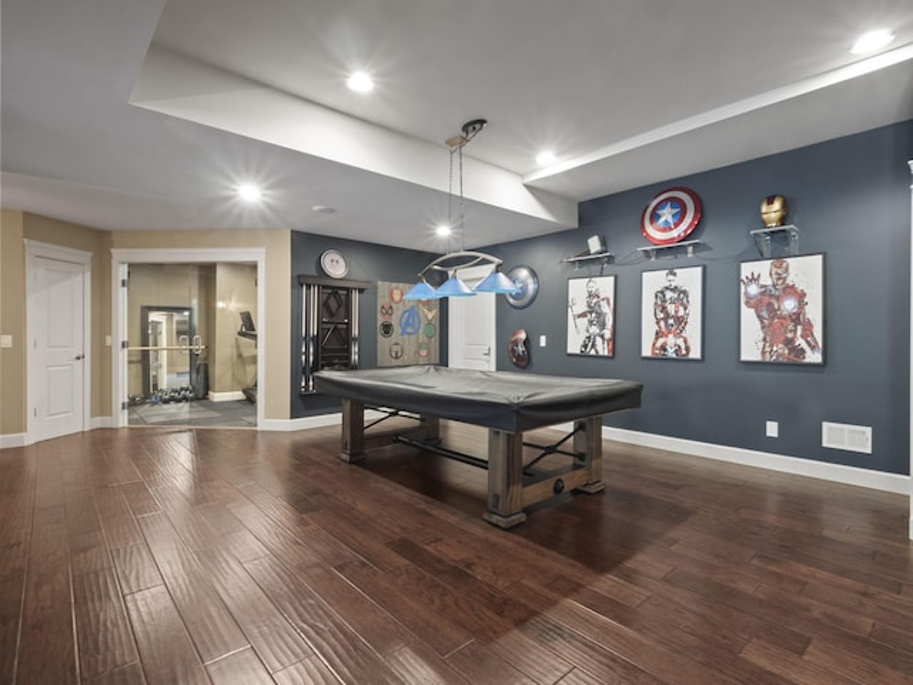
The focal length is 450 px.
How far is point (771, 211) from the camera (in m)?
3.766
